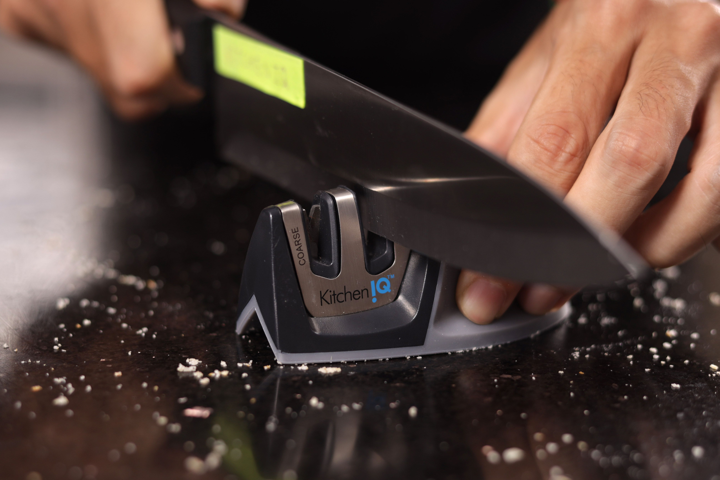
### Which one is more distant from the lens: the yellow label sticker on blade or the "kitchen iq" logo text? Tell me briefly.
Probably the yellow label sticker on blade.

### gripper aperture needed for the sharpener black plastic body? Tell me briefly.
Around 0.048 metres, I'd say.

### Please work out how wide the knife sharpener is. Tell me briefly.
About 0.054 metres across.

